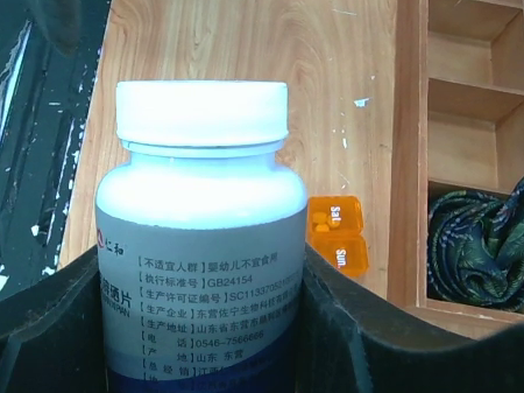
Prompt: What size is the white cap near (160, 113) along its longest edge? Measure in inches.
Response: approximately 1.4 inches

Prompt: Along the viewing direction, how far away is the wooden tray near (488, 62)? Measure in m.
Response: approximately 0.403 metres

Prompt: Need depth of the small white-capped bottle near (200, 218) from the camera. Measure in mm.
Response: approximately 86 millimetres

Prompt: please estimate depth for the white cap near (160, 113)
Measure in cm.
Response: approximately 8.9 centimetres

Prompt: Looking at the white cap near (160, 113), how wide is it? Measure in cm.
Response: approximately 1.2 centimetres

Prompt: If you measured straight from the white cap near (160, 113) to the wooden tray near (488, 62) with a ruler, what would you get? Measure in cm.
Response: approximately 41.3 centimetres

